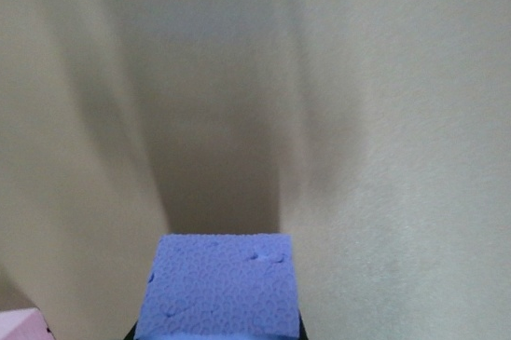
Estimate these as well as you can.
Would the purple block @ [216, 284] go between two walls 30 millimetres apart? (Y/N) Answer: N
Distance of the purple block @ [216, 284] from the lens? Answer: The purple block @ [216, 284] sits about 137 millimetres away.
